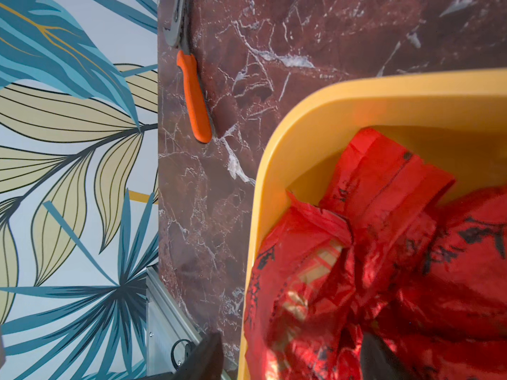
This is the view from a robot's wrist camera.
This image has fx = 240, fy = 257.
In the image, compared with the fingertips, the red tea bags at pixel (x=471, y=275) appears higher.
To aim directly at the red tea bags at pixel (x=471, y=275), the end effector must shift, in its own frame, up.
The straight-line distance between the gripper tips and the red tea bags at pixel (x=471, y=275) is 73 mm.
